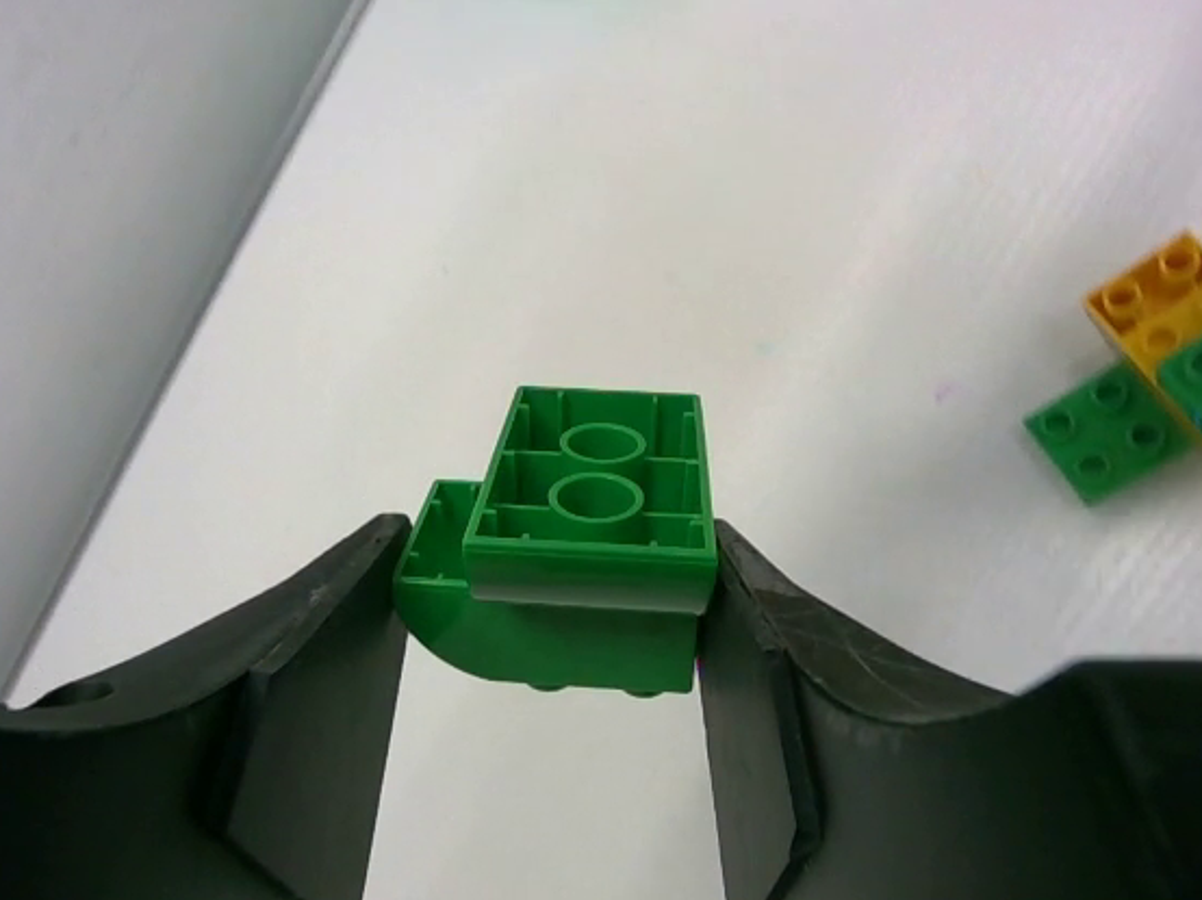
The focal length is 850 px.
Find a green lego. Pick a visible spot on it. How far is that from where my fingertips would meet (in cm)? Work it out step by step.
Where the fingertips would meet: pixel (547, 534), depth ≈ 14.9 cm
Green lego: pixel (1107, 434), depth ≈ 24.4 cm
Ahead = object depth - fingertip depth = 24.4 - 14.9 = 9.5 cm
Right of the fingertips ≈ 15.9 cm
Down from the fingertips ≈ -1.8 cm
Total distance = √(ahead² + right² + down²) = √(9.5² + 15.9² + (-1.8)²) = 18.6 cm
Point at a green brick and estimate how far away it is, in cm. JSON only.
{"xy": [547, 647], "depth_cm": 12.8}
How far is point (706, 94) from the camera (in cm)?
36.5
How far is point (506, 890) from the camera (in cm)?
33.0
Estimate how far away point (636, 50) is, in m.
0.393
